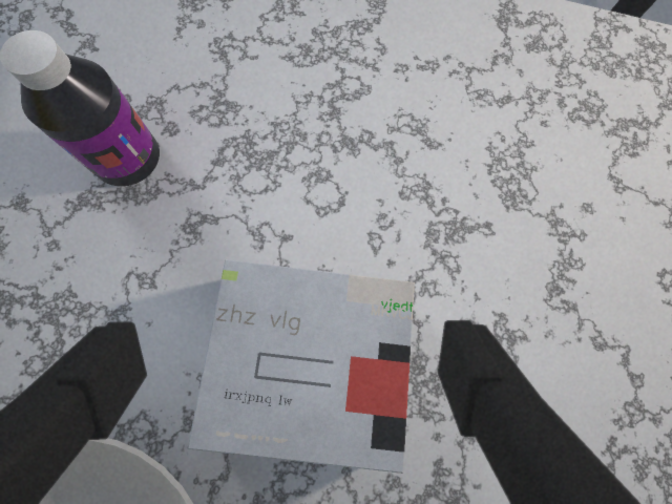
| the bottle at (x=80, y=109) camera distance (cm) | 24 |
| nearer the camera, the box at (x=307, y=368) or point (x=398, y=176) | box at (x=307, y=368) |
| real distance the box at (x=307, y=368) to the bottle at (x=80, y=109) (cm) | 21 |
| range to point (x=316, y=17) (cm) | 37 |
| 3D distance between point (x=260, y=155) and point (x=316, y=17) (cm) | 16 |
